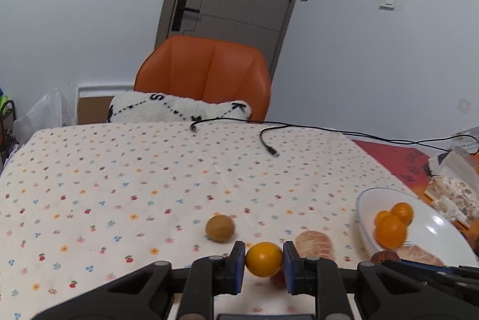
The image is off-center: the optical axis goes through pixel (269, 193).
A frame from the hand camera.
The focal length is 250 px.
What is the 3D position of the peeled citrus segment relative to the camera, given as x, y, z in mm with axes x right, y down, z forward?
Answer:
(49, 56, 238)
